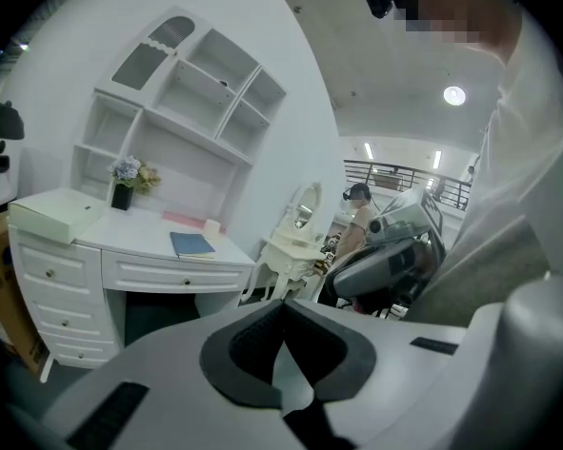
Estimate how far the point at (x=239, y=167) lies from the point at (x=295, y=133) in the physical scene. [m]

0.73

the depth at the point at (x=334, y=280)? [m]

0.12

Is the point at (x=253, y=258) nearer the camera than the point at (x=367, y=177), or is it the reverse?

point at (x=253, y=258)

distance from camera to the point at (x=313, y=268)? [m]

1.49

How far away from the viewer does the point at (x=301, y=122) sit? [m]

1.31

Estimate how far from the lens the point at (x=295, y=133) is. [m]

1.31

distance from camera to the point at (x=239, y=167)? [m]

1.04

